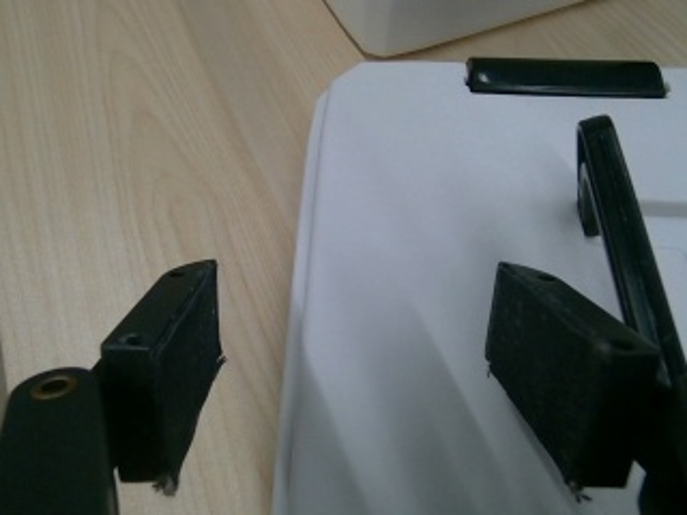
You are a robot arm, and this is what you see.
In terms of distance to the camera, which is greater: point (655,76) or point (293,331)? Answer in JSON.
Answer: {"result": "point (655,76)"}
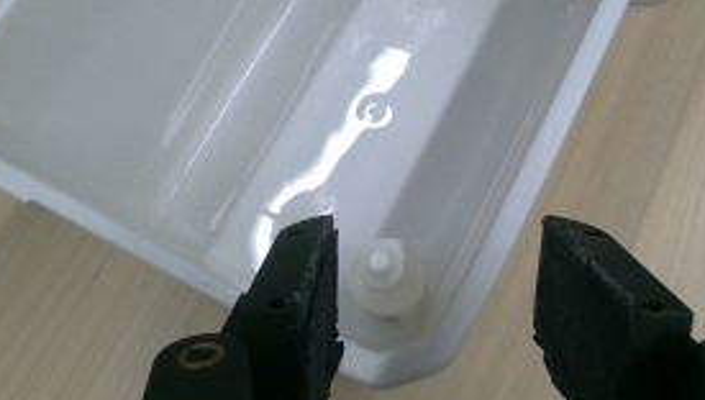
In terms of distance to the camera, which is greater: point (290,373) or point (624,106)? Answer in JSON.
Answer: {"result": "point (624,106)"}
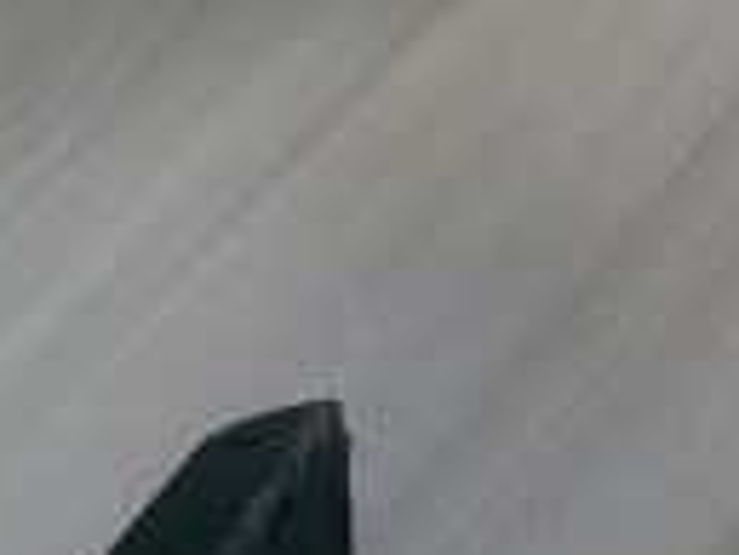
In terms of distance to the camera, which is greater: point (598,128) or point (254,512)? Answer in JSON.
Answer: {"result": "point (598,128)"}
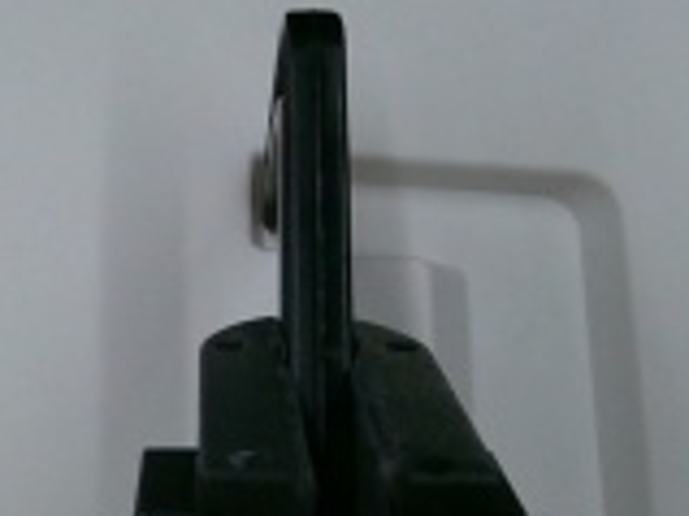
In terms of distance to the camera, which is greater: point (578,440) or point (119,513)? Answer in JSON.
Answer: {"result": "point (578,440)"}
